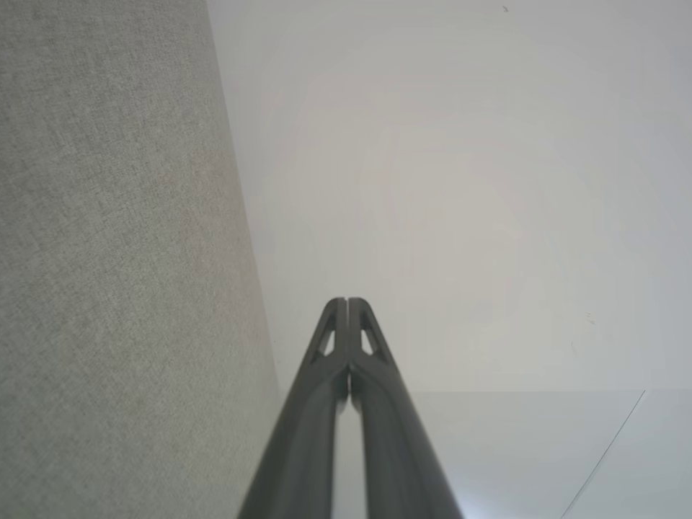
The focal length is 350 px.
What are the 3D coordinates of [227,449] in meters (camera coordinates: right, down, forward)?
(-0.119, 0.191, 0.360)

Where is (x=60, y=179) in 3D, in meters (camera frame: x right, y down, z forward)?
(-0.131, -0.037, 0.160)

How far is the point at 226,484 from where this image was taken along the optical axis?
0.359m

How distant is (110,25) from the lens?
7.47 inches

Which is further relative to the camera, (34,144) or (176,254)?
(176,254)

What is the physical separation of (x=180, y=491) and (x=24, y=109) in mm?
271

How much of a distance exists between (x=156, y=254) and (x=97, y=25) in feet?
0.435

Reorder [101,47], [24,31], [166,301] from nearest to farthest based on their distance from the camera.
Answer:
[24,31] → [101,47] → [166,301]

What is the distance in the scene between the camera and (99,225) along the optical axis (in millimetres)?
184

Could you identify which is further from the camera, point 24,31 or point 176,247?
point 176,247

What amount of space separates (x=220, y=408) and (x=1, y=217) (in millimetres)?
261

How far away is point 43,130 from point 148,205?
79 mm

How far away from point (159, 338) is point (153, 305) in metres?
0.024

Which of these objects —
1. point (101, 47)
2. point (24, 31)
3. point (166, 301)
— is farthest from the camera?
point (166, 301)

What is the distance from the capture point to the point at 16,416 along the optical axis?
5.68 inches

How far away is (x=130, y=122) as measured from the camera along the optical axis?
0.208 meters

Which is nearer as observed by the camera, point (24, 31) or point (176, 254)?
point (24, 31)

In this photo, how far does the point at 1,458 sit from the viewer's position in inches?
5.45

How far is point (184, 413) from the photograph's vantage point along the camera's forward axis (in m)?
0.273

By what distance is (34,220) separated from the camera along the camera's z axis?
149 millimetres

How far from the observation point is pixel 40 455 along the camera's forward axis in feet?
0.510

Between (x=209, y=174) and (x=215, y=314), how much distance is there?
128 mm

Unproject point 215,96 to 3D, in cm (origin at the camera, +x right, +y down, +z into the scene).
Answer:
(-12.7, -15.9, 34.1)
